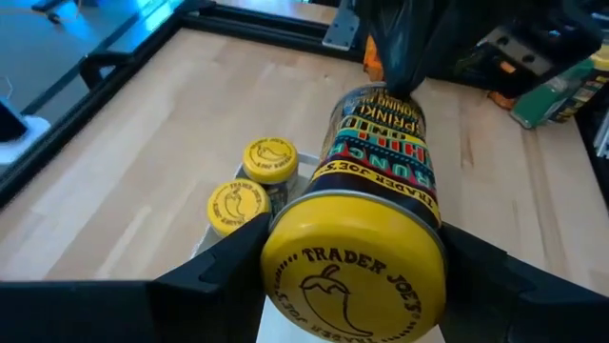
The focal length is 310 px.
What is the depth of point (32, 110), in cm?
159.9
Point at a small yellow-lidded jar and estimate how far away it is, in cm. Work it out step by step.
Pixel: (269, 153)
Opposite edges: (256, 140), (291, 190)
Apparent span = √((291 - 256)² + (190 - 140)²) = 61 px
Real span ≈ 5.6 cm
Distance from the camera = focal length × real span / apparent span = 310 × 5.6 / 61 = 28.5 cm
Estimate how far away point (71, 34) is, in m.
2.02
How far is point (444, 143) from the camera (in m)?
0.45
